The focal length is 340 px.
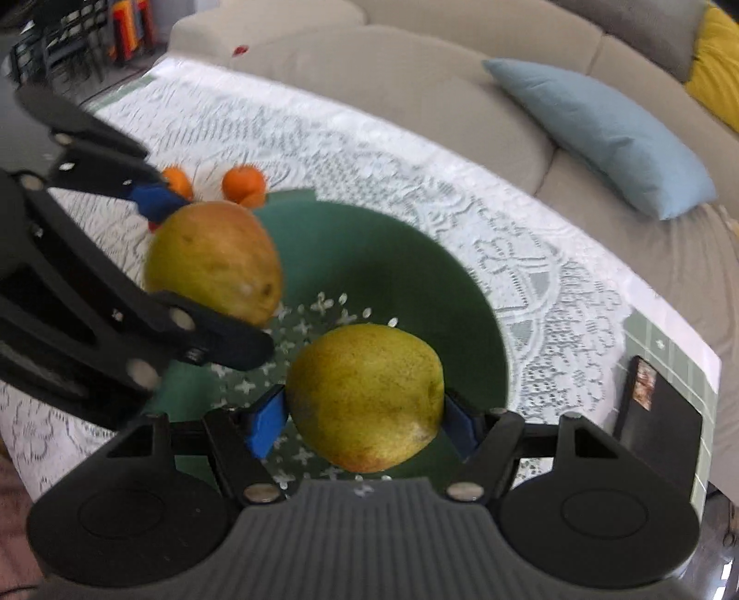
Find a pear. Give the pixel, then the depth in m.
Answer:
(365, 397), 0.113 m

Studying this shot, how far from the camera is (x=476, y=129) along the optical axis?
1.545ft

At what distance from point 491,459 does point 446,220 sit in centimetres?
30.1

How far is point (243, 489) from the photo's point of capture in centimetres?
5.5

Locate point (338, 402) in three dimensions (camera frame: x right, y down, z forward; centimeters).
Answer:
(-0.9, 3.1, 11.4)

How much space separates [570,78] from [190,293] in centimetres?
70.2

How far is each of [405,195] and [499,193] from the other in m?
0.124

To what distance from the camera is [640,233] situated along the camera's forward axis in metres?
0.399

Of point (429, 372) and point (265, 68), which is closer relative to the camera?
point (429, 372)

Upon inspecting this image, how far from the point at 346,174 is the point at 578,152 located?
0.417 metres

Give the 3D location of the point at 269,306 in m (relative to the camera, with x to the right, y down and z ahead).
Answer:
(-0.036, -0.002, 0.129)

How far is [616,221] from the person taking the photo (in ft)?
1.331

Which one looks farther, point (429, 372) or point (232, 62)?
point (232, 62)

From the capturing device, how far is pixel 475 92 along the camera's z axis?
0.528 m

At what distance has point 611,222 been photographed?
1.326ft

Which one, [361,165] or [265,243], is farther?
[361,165]

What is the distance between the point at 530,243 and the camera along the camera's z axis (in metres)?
0.340

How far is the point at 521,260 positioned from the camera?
324 millimetres
